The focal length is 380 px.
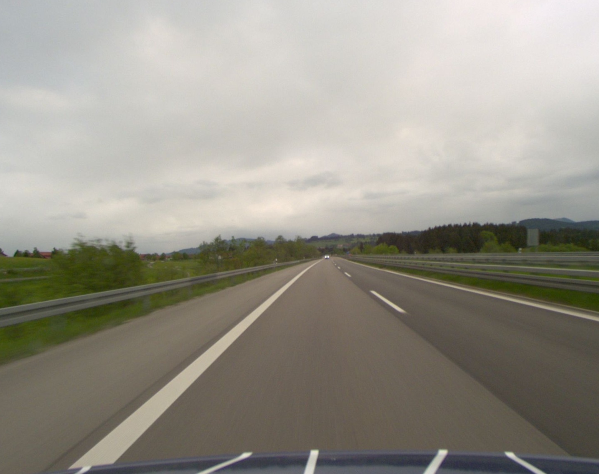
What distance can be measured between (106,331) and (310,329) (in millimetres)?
4900

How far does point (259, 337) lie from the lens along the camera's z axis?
7870 mm

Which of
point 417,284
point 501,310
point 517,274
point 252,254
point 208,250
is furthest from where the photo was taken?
point 252,254

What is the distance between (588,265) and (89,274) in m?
23.5

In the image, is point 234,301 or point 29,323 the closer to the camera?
point 29,323

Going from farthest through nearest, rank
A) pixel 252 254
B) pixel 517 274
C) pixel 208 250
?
pixel 252 254, pixel 208 250, pixel 517 274

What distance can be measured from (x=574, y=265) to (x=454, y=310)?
5.33 metres

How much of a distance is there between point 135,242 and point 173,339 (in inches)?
653

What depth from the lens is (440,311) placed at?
407 inches

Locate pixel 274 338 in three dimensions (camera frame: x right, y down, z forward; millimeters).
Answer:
(-514, 2084, 7719)

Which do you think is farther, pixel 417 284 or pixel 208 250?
pixel 208 250

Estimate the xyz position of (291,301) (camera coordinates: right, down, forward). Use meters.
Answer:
(-0.28, 2.37, 13.75)

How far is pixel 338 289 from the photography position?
17.7 meters

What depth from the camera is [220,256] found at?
58833 mm

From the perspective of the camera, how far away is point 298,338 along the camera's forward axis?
7.70 m

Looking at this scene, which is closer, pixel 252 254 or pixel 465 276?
pixel 465 276

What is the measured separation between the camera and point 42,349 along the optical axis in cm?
746

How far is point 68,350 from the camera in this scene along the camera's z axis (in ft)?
24.1

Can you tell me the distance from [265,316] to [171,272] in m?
24.9

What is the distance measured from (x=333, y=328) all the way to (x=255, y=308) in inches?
167

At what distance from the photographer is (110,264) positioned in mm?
21465

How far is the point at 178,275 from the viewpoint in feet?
110

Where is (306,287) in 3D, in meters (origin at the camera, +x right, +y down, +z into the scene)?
(0.35, 2.65, 19.84)
